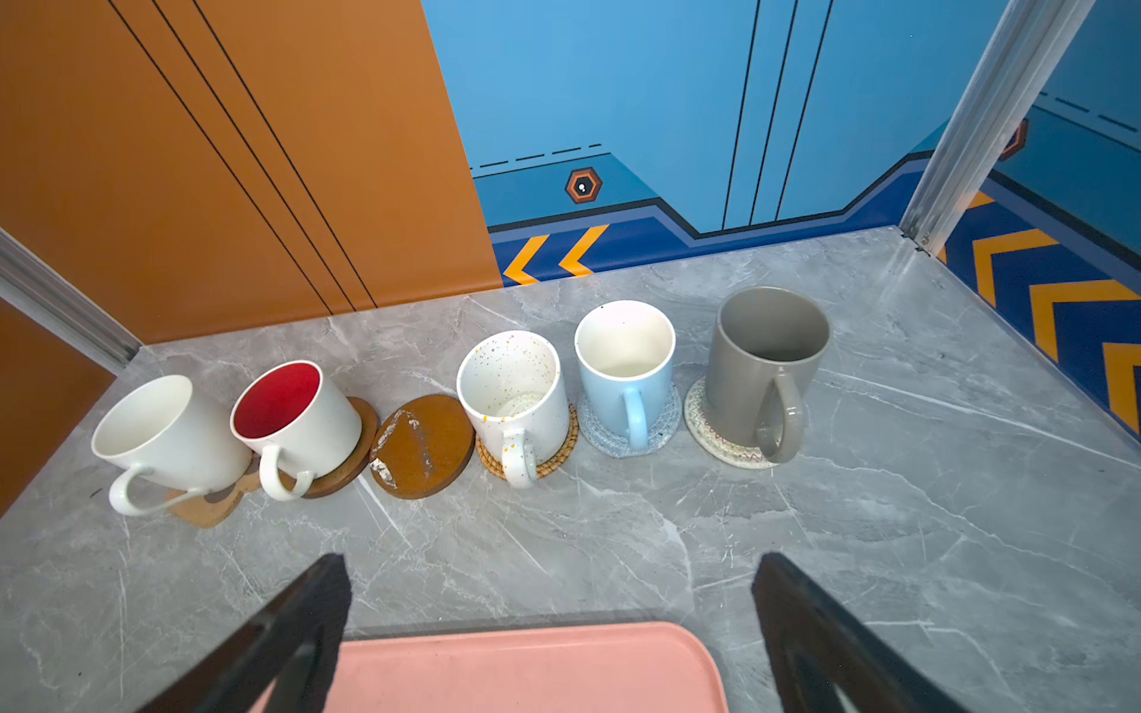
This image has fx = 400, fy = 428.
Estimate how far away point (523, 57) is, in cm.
41.1
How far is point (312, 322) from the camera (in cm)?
59.2
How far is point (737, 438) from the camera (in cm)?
36.0
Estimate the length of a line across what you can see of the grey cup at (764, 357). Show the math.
Real span ≈ 13.2 cm
Edges: (739, 444), (785, 289)
Apparent span = √((785 − 739)² + (444 − 289)²) = 162 px
